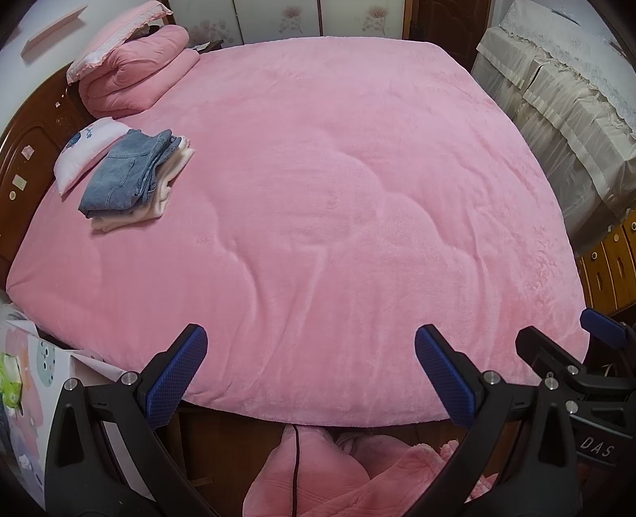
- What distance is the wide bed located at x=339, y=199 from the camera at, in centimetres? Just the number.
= 52.4
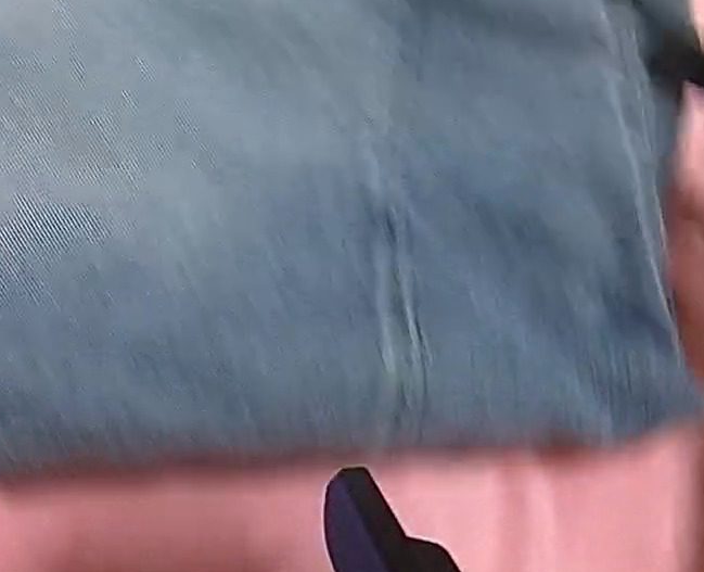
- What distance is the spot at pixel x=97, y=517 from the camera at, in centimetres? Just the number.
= 23.2
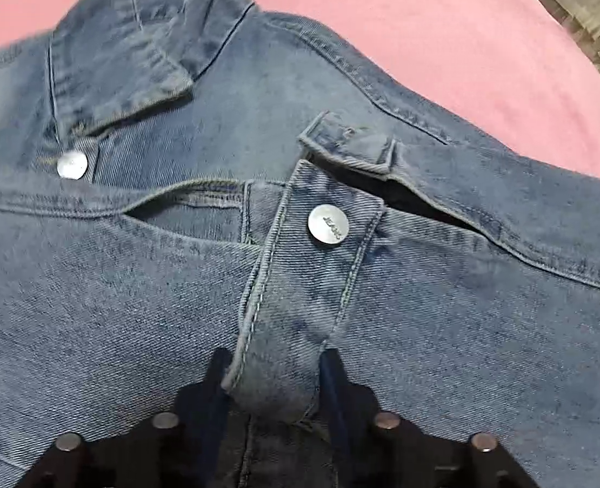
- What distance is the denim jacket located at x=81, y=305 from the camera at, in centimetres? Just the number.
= 13.3
